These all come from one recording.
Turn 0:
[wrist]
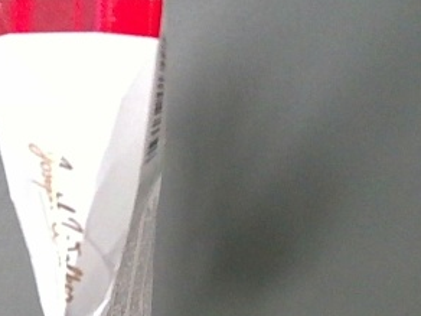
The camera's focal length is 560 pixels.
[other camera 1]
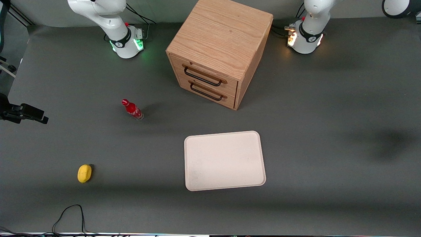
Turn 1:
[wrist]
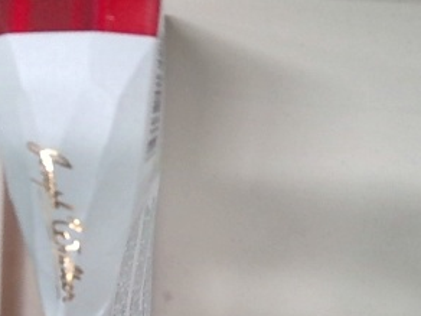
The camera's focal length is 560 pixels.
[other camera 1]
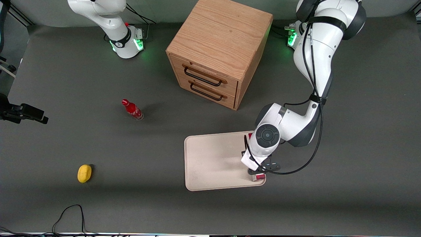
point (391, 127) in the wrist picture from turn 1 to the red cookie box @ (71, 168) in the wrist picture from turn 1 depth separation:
11 centimetres
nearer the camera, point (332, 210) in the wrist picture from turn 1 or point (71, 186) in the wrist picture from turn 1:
point (71, 186) in the wrist picture from turn 1
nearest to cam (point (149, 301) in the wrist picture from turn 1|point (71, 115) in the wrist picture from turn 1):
point (71, 115) in the wrist picture from turn 1
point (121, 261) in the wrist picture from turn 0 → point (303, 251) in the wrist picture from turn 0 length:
36 centimetres
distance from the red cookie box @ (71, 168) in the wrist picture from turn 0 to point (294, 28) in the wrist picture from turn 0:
36 centimetres
